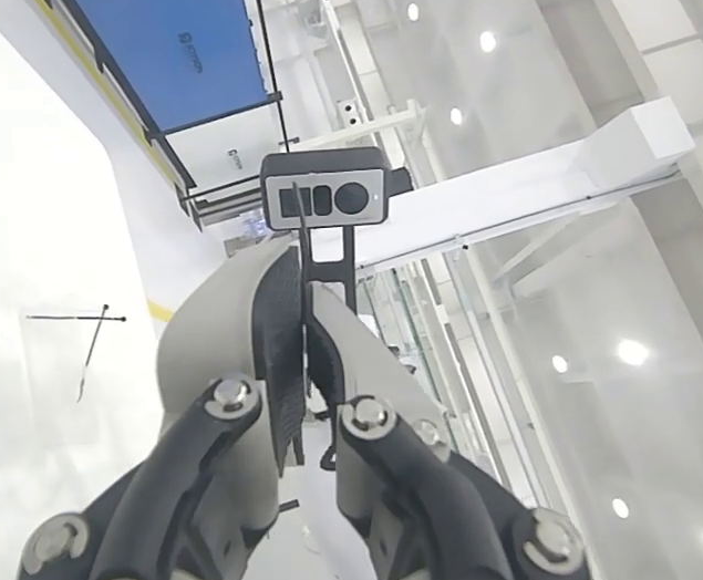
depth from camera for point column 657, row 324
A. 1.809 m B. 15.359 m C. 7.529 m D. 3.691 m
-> D. 3.691 m
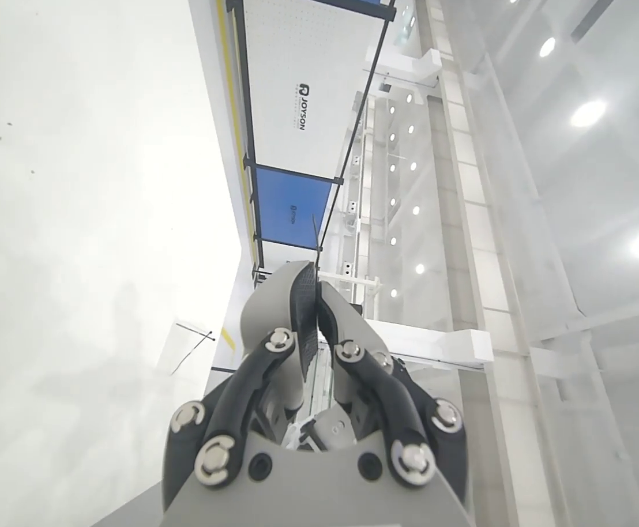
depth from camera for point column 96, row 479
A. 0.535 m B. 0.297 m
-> B. 0.297 m
